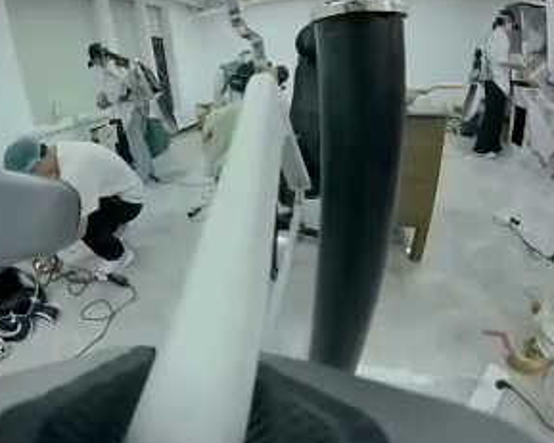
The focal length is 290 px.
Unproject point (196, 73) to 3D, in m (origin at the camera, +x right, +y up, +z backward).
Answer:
(-1.459, 2.923, -5.134)

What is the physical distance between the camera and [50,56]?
2398 millimetres

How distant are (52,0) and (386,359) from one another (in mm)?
4590

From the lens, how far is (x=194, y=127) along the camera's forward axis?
5.193 meters

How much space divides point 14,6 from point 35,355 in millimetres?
3571

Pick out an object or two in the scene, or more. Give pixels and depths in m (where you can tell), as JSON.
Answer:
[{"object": "white clothes hanger", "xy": [232, 275]}, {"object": "coat stand", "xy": [359, 196], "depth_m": 0.178}]

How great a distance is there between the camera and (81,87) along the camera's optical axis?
9.512 feet

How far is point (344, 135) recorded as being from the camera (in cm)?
16.6

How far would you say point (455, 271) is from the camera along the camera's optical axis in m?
1.547

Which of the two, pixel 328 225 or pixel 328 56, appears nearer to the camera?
pixel 328 56

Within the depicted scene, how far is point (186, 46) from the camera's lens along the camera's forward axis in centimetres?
479.4

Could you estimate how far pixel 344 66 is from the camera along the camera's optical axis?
149 millimetres

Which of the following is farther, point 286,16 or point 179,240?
point 286,16

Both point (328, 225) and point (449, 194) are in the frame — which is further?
point (449, 194)

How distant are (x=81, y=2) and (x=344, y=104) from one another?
15.097ft

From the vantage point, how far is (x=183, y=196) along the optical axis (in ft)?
8.615

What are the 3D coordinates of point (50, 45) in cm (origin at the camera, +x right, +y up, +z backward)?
(-254.7, 214.7, -237.2)

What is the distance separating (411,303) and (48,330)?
1748 millimetres
